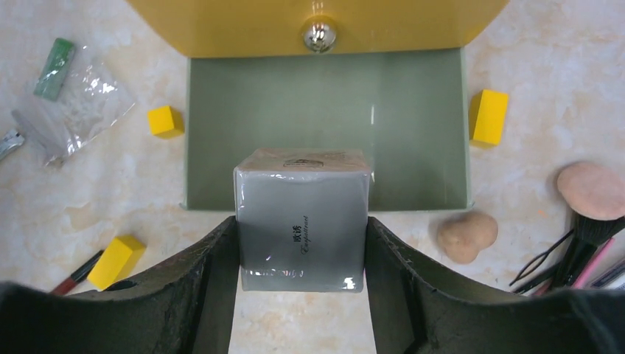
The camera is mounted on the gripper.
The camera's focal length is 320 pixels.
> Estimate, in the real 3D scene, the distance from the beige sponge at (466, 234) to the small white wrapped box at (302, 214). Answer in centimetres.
21.4
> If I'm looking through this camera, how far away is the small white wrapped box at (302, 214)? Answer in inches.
5.0
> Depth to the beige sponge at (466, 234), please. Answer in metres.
0.283
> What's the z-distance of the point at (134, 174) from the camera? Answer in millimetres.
341
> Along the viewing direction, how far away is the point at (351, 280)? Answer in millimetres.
131
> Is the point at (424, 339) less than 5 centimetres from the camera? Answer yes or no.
no
